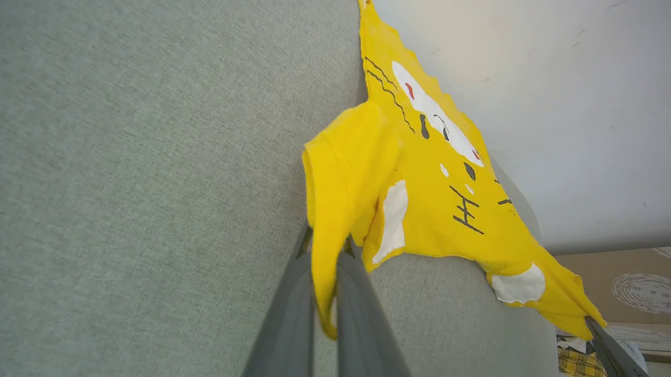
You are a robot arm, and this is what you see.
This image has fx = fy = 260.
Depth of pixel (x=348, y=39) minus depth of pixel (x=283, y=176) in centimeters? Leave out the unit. 10.0
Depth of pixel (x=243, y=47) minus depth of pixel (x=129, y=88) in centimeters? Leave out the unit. 5.1
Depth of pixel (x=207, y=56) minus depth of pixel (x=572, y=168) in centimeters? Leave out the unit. -51.7
